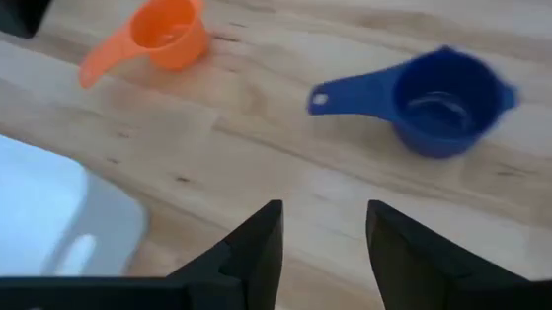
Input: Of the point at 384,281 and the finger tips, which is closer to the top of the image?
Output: The finger tips.
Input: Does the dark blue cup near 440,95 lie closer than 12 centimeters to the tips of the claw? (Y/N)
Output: N.
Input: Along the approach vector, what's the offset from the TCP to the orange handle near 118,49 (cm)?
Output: 21.8 centimeters.
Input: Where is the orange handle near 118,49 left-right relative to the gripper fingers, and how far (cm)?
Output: Left by 17.9 centimeters.
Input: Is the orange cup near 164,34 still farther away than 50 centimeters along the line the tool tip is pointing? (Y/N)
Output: N.
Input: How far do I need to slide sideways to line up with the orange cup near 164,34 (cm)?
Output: Left by 14.9 centimeters.
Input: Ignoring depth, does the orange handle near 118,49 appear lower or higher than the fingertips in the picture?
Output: Higher.
